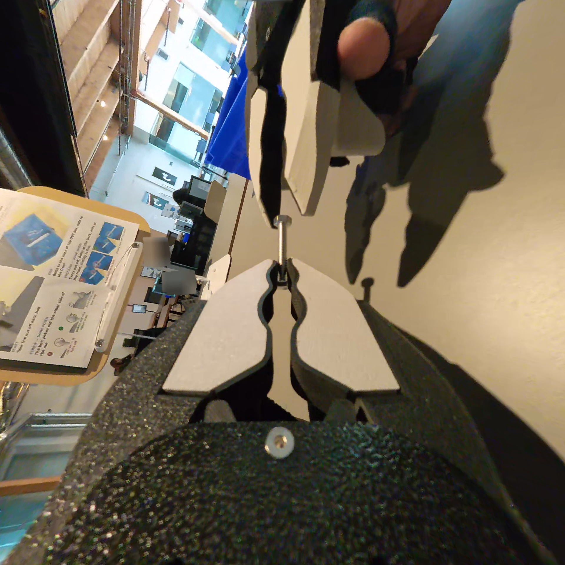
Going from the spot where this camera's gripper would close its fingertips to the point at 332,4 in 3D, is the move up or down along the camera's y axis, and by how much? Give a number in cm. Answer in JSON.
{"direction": "up", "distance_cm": 10.3}

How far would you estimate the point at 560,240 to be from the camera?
0.325ft

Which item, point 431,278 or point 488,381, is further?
point 431,278

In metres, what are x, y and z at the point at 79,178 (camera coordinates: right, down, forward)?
(-3.064, -1.573, 3.585)

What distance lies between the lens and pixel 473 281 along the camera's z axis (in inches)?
4.73

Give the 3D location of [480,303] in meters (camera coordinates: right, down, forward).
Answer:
(0.096, 0.010, 0.115)

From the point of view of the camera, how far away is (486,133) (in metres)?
0.137

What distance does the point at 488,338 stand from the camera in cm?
10.9

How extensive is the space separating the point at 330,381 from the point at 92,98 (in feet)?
24.204

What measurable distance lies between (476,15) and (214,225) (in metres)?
2.711

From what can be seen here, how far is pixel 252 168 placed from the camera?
0.528 ft

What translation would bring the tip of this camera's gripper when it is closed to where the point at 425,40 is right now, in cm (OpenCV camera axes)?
(8.9, -14.1, 0.4)

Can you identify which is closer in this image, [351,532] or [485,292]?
[351,532]

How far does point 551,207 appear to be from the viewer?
104 mm

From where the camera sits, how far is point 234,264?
443 mm

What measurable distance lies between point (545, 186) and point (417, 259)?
0.201 ft

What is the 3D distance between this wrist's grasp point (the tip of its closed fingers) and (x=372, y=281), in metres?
0.072

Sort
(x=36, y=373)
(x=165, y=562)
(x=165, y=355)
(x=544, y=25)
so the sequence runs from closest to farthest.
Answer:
(x=165, y=562) → (x=165, y=355) → (x=544, y=25) → (x=36, y=373)

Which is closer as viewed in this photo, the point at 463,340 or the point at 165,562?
the point at 165,562

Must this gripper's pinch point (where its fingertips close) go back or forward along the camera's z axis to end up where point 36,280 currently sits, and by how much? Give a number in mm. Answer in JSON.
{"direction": "forward", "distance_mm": 269}

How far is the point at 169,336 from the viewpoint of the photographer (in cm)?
8.0

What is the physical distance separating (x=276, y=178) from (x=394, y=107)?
0.267 feet

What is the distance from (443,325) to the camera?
126 millimetres

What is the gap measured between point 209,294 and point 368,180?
0.387m

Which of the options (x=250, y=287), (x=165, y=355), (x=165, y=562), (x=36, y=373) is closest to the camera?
(x=165, y=562)

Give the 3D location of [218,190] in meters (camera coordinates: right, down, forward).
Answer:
(-0.549, -0.792, 2.042)
